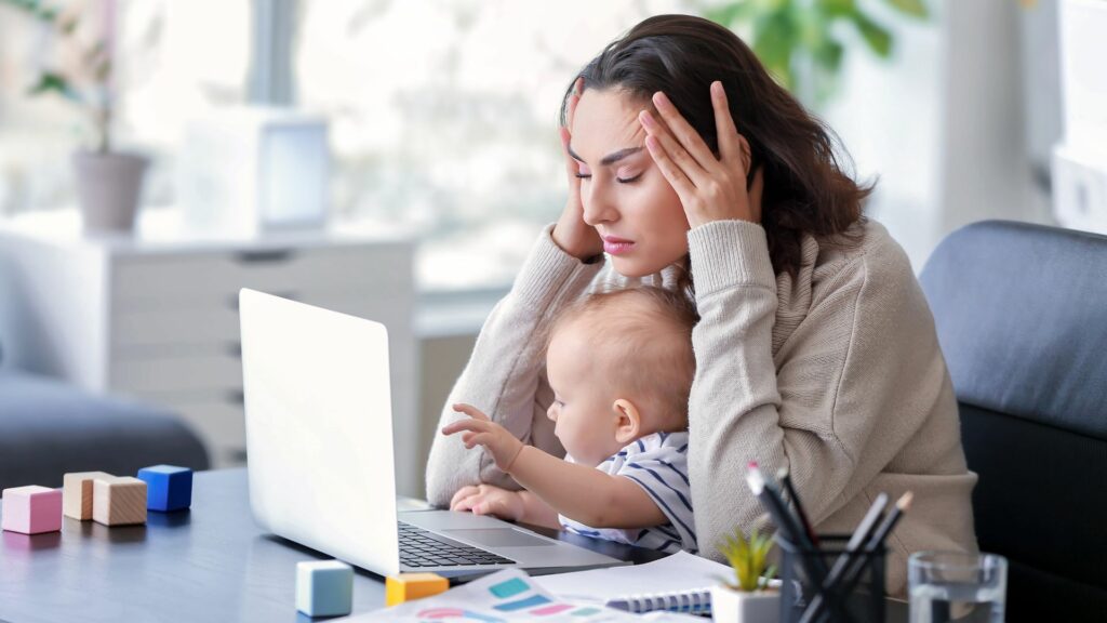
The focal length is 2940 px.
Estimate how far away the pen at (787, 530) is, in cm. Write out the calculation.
Opposite edges: (750, 463), (821, 583)
Actual size parallel to the image plane ~ 11.7 cm
Apparent size = sqrt((821 - 750)**2 + (583 - 463)**2) = 139 px
Depth = focal length * actual size / apparent size = 2940 * 11.7 / 139 = 247.5 cm
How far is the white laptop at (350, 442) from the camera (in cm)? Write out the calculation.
Opposite edges: (243, 287), (532, 571)
Actual size parallel to the image plane ~ 39.7 cm
Apparent size = sqrt((532 - 243)**2 + (571 - 287)**2) = 405 px
Depth = focal length * actual size / apparent size = 2940 * 39.7 / 405 = 288.2 cm
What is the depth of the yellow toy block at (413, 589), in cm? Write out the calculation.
Opposite edges: (385, 596), (448, 580)
Actual size parallel to the image plane ~ 6.0 cm
Apparent size = sqrt((448 - 385)**2 + (596 - 580)**2) = 65 px
Depth = focal length * actual size / apparent size = 2940 * 6.0 / 65 = 271.4 cm
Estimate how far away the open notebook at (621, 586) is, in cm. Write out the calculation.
Opposite edges: (533, 578), (717, 583)
Actual size parallel to the image plane ~ 17.5 cm
Apparent size = sqrt((717 - 533)**2 + (583 - 578)**2) = 184 px
Depth = focal length * actual size / apparent size = 2940 * 17.5 / 184 = 279.6 cm
